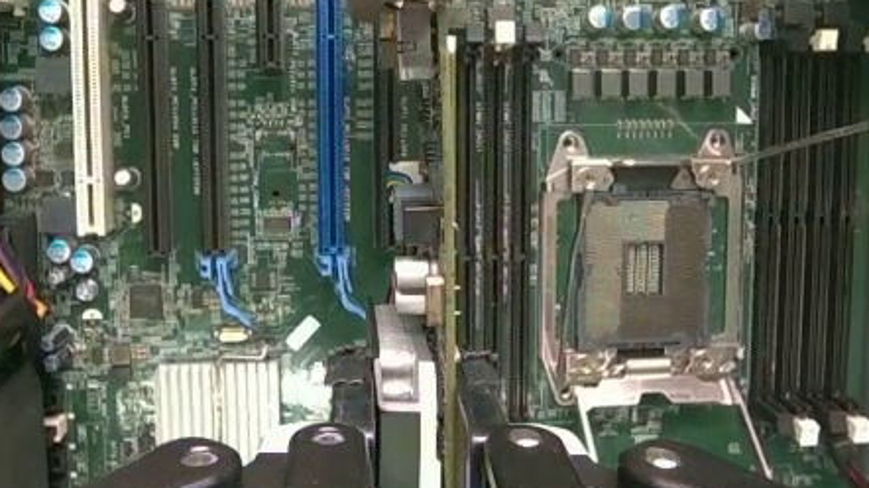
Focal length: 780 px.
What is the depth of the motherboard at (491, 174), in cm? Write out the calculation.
Actual size ≈ 27.5 cm
Endpoints: (7, 194), (773, 163)
Size in the image = √((773 - 7)² + (194 - 163)²) = 767 px
Depth = focal length · actual size / size in the image = 780 · 27.5 / 767 = 28.0 cm
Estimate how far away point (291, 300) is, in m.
0.279
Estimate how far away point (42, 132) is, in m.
0.268
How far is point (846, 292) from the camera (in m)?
0.292
